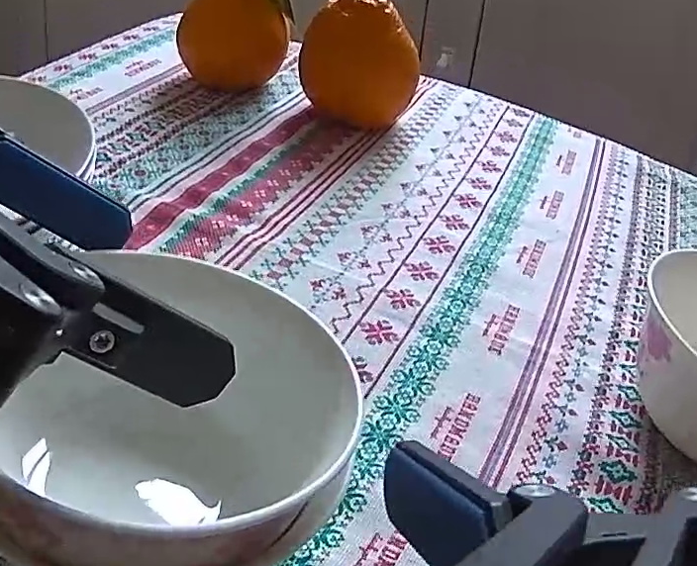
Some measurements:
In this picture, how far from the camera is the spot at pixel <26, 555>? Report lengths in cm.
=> 14.1
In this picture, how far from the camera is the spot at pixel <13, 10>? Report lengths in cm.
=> 131.6
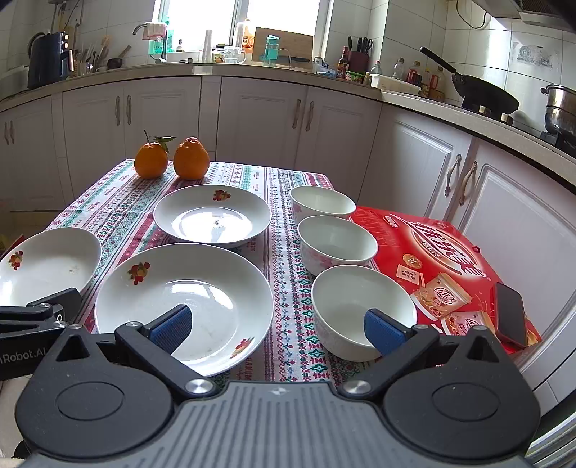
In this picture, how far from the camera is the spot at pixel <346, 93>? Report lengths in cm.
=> 105.4
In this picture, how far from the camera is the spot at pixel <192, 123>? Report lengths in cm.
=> 106.9
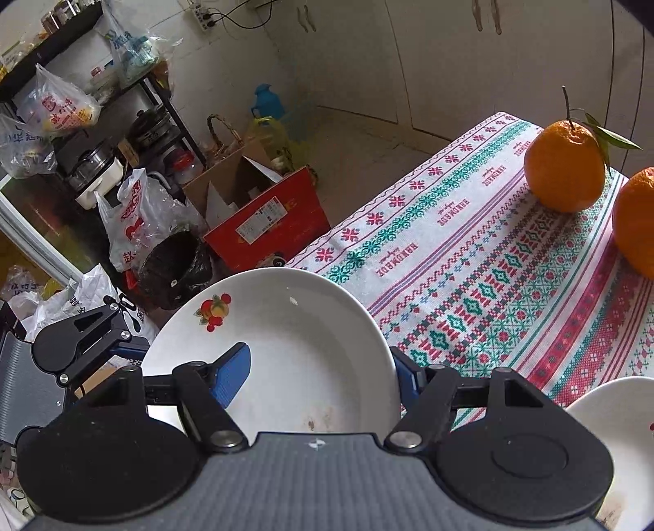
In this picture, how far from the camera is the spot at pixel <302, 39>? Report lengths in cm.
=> 112.2
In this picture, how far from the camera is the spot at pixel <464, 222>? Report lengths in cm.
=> 23.0
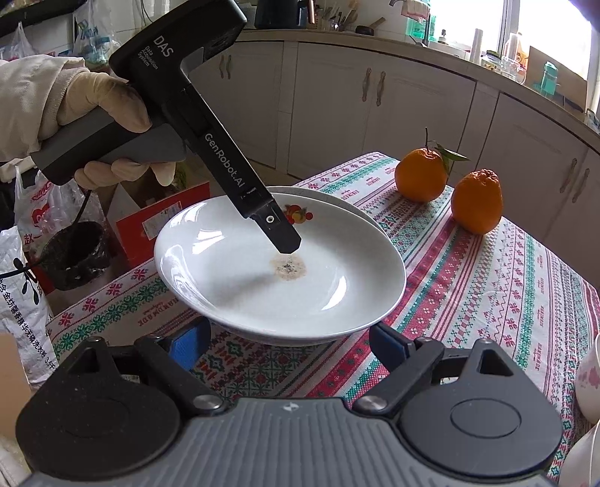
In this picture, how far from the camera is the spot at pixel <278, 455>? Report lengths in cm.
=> 4.1
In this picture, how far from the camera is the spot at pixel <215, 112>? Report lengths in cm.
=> 147.6
